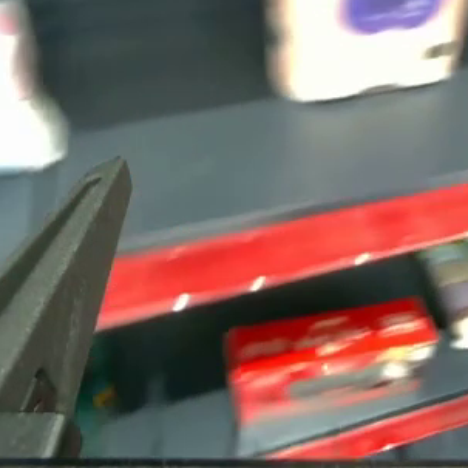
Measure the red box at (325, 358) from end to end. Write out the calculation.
Real size ≈ 25.2 cm
Edges: (229, 377), (437, 338)
Apparent size = √((437 - 229)² + (377 - 338)²) = 212 px
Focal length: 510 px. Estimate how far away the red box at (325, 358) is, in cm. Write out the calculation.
Distance from the camera = focal length · real size / apparent size = 510 · 25.2 / 212 = 60.6 cm
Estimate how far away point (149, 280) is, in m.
0.327
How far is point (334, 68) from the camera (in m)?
0.410
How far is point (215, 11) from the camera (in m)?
0.545
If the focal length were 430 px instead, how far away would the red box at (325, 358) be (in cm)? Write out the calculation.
Distance from the camera = focal length · real size / apparent size = 430 · 25.2 / 212 = 51.1 cm
